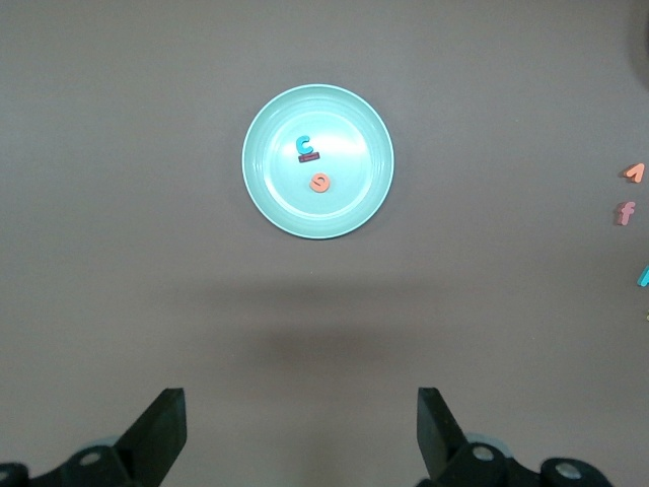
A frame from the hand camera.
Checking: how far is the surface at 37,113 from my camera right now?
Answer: roughly 52.6 centimetres
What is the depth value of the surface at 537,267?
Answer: roughly 55.7 centimetres
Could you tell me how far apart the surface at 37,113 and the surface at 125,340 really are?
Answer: roughly 33.4 centimetres
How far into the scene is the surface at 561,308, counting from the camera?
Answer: roughly 56.5 centimetres
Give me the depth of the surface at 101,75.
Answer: roughly 51.9 centimetres
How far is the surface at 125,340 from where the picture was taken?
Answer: roughly 56.9 centimetres
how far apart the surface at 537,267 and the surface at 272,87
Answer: roughly 44.6 centimetres
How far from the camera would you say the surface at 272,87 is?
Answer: roughly 52.2 centimetres
